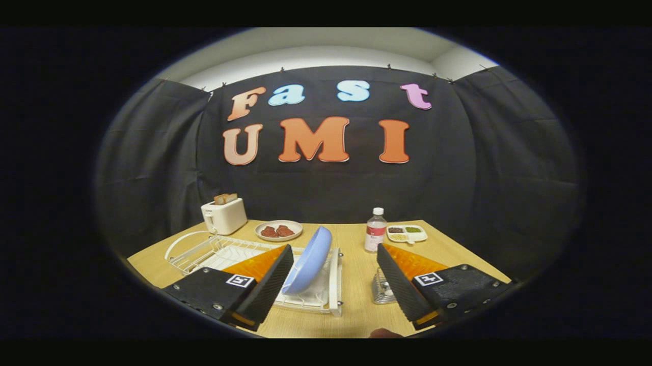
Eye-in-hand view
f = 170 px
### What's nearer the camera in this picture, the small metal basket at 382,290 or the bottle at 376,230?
That's the small metal basket.

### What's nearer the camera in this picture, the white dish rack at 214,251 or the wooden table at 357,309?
That's the wooden table.

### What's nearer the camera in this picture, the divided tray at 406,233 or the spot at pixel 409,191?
That's the divided tray at 406,233.

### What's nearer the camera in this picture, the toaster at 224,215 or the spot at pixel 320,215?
That's the toaster at 224,215.

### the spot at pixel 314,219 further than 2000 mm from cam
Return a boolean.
False

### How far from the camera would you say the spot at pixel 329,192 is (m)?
The camera is 0.816 m from the spot at pixel 329,192.

